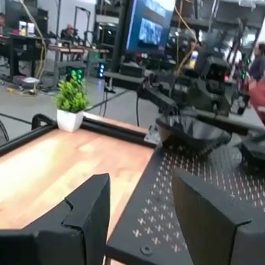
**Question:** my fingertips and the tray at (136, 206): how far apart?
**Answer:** Something like 13.2 centimetres.

